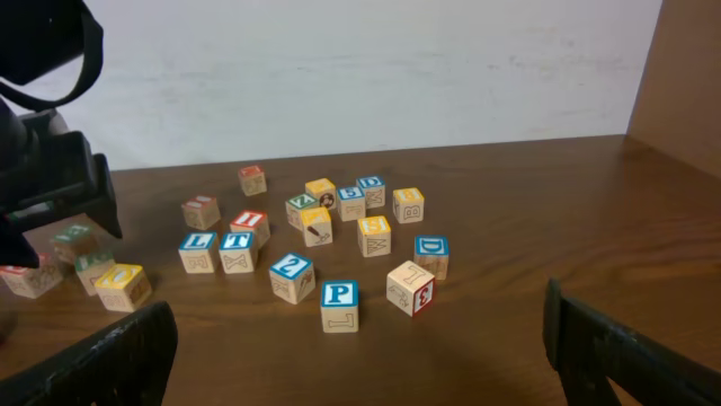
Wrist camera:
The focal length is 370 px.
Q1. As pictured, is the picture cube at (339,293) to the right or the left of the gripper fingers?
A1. left

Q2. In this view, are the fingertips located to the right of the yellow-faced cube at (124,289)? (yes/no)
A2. yes

